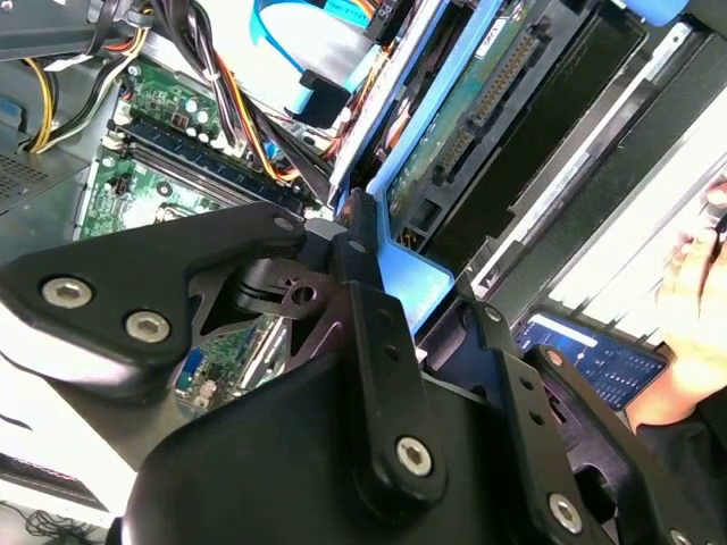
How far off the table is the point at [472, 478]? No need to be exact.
29 centimetres
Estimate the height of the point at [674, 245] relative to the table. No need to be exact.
0 centimetres
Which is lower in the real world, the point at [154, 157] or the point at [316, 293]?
the point at [154, 157]
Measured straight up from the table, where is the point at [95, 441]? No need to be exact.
30 centimetres
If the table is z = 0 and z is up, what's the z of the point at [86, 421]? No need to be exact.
30 centimetres
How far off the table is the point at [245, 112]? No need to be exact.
7 centimetres
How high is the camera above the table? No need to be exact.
34 centimetres
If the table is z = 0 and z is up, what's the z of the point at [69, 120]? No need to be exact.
2 centimetres
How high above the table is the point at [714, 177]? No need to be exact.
0 centimetres
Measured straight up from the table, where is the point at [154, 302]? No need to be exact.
28 centimetres
